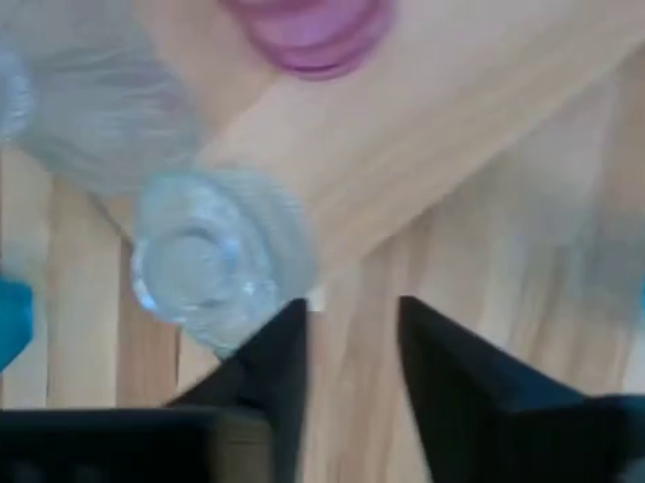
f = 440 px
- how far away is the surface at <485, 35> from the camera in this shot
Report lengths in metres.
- 0.181m
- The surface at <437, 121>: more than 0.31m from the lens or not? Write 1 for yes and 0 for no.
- 0
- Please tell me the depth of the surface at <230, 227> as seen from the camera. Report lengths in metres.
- 0.201m
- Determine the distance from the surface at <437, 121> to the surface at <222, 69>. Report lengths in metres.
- 0.100m
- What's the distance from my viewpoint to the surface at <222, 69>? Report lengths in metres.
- 0.199m
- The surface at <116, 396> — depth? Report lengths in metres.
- 0.287m
